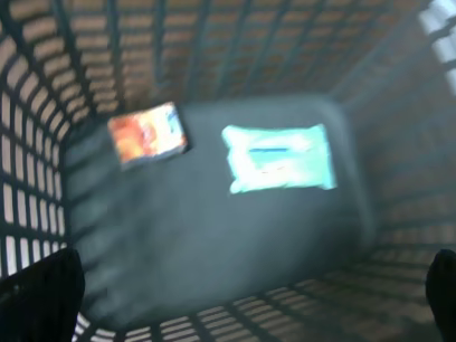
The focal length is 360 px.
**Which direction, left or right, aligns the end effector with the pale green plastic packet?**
Right

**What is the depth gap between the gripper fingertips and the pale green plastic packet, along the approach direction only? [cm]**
31.6cm

